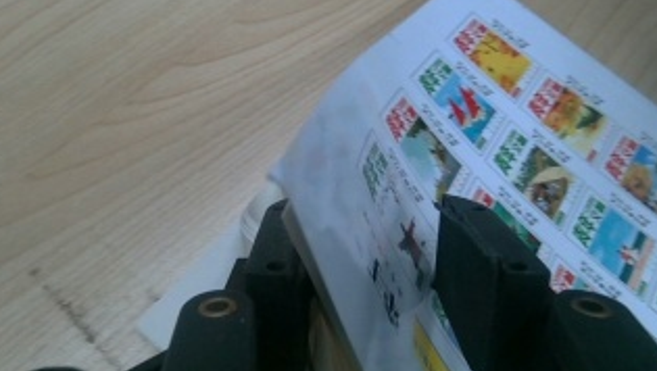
- What's the camera depth reading for the point at (628, 71)? Answer in a sentence.
- It's 8.2 inches away.
- What's the camera's distance to the point at (11, 265)? Tell me briefly.
- Estimated at 5.3 inches.
- Please compute the straight-line distance between the point at (628, 71) and the point at (11, 265). Tell me briefly.
- Straight line: 10.1 inches.
- What's the depth to the point at (13, 138)? Answer in a sentence.
- It's about 5.8 inches away.
- I'd like to know which is nearer the camera: the point at (507, 88) or the point at (130, 109). Answer in a sentence.
- The point at (130, 109) is the nearer one.
- How far is the point at (284, 40) from where the picture was taken? Answer in a sentence.
- It's roughly 7.1 inches from the lens.
- I want to know how far the point at (651, 23) is from the camera. Tell me briefly.
- Roughly 8.7 inches.
- How far off is the point at (284, 40) from the point at (130, 109)? Tell me briefly.
- Roughly 2.5 inches.
